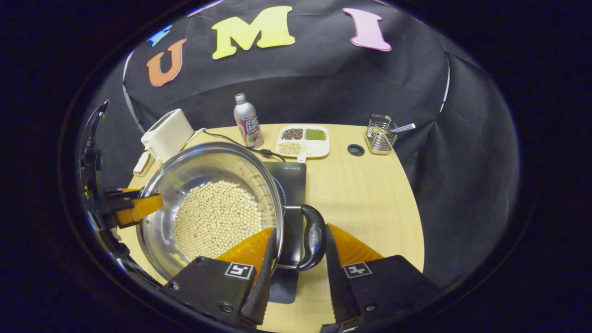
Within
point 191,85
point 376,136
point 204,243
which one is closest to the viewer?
point 204,243

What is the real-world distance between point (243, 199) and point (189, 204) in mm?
112

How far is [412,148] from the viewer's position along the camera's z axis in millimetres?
648

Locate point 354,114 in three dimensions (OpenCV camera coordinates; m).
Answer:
(0.250, -0.276, 0.583)

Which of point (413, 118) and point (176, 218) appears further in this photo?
point (413, 118)

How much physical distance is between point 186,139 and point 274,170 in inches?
20.69

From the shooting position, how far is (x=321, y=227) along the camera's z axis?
0.126m

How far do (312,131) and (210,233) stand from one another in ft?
1.434

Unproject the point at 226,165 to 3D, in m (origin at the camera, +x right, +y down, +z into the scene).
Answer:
(-0.111, -0.007, 0.218)

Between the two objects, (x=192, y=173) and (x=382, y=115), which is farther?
(x=382, y=115)

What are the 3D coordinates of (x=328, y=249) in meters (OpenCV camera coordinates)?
(0.024, 0.071, 0.100)

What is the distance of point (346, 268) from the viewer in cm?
6.3

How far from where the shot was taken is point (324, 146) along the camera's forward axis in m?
0.428

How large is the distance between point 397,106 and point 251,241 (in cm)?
73.0

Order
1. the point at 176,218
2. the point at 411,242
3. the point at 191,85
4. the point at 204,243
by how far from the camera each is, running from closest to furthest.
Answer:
the point at 204,243, the point at 176,218, the point at 411,242, the point at 191,85

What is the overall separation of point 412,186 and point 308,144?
0.726 m

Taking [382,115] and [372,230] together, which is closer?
[372,230]

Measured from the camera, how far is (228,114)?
64.1 centimetres

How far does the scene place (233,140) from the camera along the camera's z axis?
51.6cm

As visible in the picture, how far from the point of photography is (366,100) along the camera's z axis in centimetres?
51.4

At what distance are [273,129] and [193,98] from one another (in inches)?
19.95

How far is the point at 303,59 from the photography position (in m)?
0.413

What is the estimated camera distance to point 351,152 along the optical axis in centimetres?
41.6
